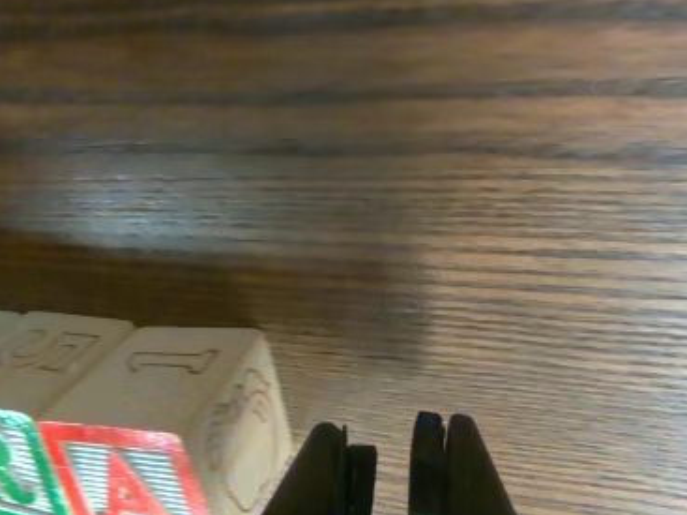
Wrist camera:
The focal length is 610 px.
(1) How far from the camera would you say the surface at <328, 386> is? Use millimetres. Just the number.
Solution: 121
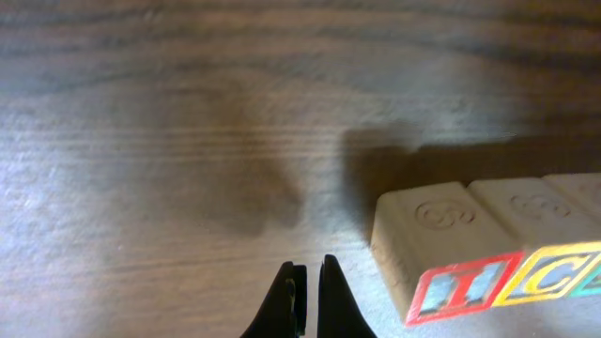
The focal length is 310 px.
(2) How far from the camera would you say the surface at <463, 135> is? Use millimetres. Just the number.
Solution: 93
